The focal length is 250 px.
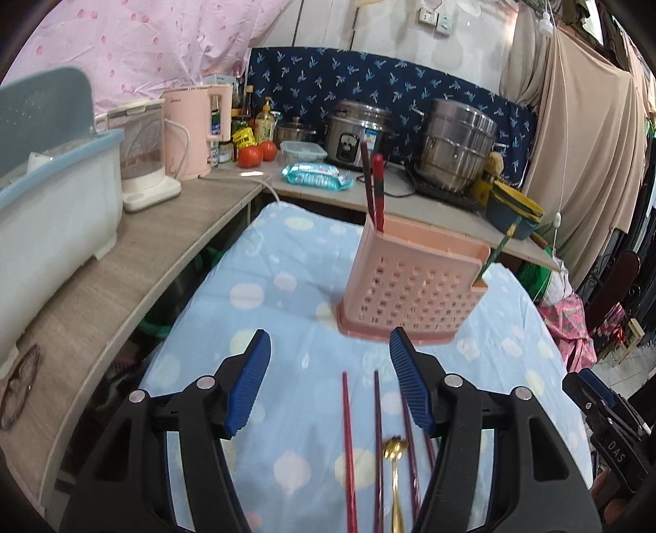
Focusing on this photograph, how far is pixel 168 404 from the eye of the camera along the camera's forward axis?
0.06 meters

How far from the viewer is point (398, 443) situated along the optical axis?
0.669 feet

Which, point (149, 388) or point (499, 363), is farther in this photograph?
point (499, 363)

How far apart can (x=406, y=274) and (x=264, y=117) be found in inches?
37.33

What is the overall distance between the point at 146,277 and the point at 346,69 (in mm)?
1124

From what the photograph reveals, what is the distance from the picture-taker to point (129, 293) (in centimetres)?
24.0

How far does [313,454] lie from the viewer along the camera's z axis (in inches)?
7.58

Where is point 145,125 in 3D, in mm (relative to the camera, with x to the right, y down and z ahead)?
(-366, -281, 346)

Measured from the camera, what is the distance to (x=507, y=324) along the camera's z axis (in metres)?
0.40

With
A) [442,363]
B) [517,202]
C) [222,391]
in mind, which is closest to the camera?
[222,391]

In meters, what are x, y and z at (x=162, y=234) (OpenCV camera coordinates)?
(-0.272, -0.051, 0.347)

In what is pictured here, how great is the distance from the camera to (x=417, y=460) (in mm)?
195

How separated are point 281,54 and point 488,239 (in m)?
1.17

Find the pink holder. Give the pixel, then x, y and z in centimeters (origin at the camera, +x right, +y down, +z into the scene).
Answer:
[414,283], at (9.6, 1.9, 26.9)

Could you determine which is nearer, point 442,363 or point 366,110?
point 442,363

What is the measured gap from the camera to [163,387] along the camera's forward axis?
20.6 centimetres

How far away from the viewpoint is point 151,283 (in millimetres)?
262

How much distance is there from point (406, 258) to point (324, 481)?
0.24 m

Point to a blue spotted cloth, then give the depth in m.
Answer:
(267, 287), 0.355 m

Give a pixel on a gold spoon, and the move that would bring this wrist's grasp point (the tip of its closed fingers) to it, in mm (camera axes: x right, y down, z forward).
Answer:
(396,451), offset (69, 154, 68)
